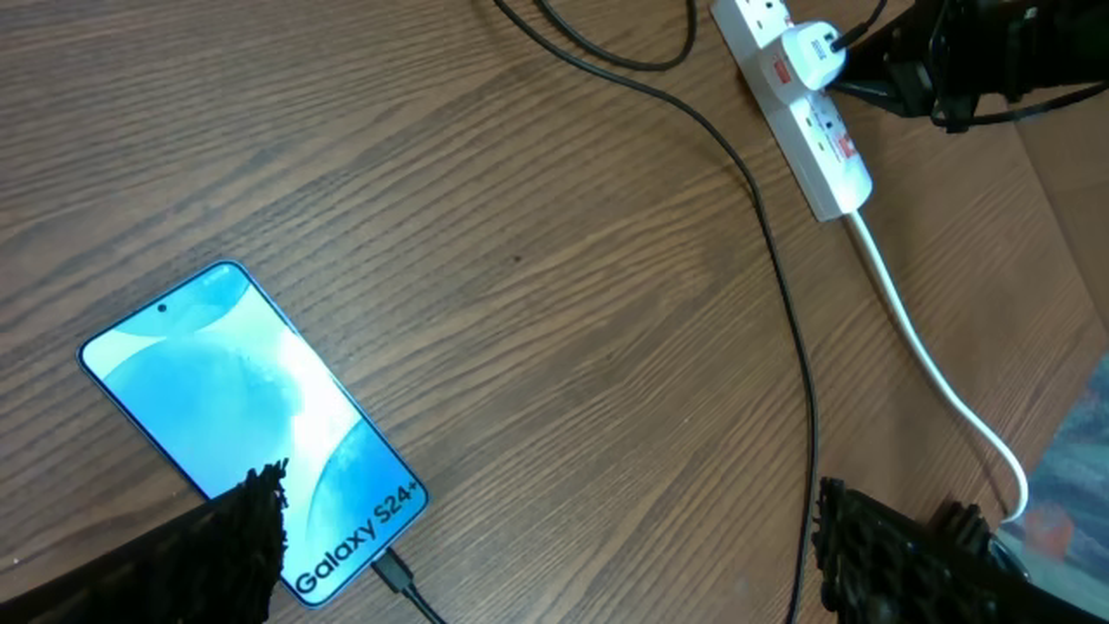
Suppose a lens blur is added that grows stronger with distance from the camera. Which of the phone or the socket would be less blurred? The phone
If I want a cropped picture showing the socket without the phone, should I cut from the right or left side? Left
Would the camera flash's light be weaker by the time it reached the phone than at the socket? No
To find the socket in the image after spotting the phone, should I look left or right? Right
